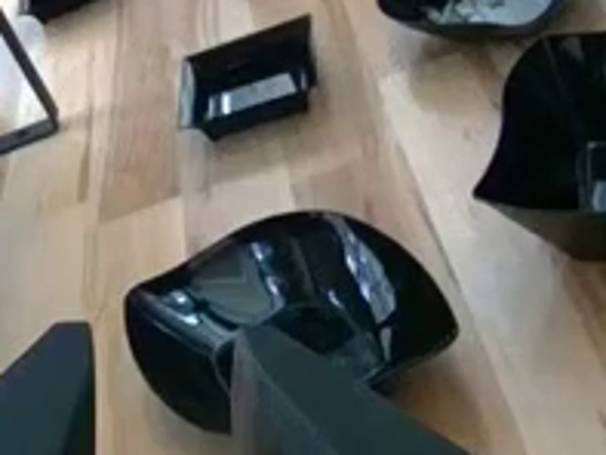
The image puts the spot at pixel <287, 379> at a depth of 93 millimetres.
Along the camera's viewing axis, the spot at pixel <561, 379> is 291 millimetres out.
The distance from the camera to the spot at pixel <432, 146> comes out to 390 millimetres.
The spot at pixel <133, 398> has a depth from the camera of 337 millimetres.
